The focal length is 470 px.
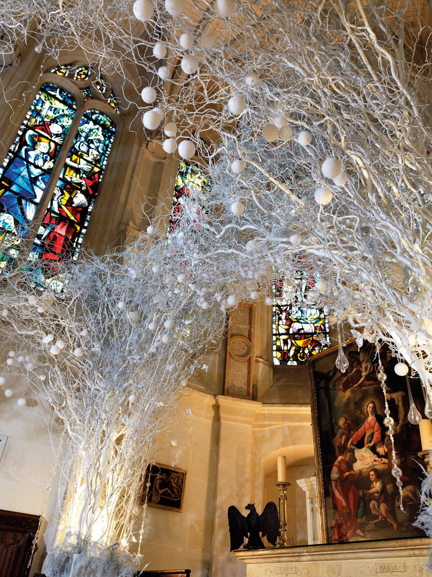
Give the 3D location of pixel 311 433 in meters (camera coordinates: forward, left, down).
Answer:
(7.28, -1.47, 2.25)

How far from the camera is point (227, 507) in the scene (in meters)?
6.62

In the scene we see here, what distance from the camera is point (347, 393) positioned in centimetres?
578

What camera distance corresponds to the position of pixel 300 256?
12.4 feet

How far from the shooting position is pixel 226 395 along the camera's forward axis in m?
7.46

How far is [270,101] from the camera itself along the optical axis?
2787 mm

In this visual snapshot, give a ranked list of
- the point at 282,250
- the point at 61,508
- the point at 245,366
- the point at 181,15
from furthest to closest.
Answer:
the point at 245,366 > the point at 61,508 > the point at 282,250 > the point at 181,15

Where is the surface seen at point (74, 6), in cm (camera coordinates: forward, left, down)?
(275, 83, -165)

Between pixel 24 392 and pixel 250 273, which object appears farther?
pixel 24 392

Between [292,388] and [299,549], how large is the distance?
3.62 m

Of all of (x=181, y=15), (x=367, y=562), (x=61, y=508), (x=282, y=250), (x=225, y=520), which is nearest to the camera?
(x=181, y=15)

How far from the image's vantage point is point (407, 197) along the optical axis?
7.25 feet

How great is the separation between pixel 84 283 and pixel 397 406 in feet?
12.0

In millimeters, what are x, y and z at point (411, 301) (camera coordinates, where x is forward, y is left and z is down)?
(2361, -982, 66)

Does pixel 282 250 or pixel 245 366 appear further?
pixel 245 366

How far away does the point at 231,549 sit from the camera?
17.9ft

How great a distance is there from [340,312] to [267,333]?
5.46 metres

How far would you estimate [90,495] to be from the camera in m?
4.19

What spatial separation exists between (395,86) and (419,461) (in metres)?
3.65

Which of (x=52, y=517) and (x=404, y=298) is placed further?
(x=52, y=517)

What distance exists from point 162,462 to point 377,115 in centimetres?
561

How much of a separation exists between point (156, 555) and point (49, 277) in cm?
374

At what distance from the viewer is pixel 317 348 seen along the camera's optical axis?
825 centimetres
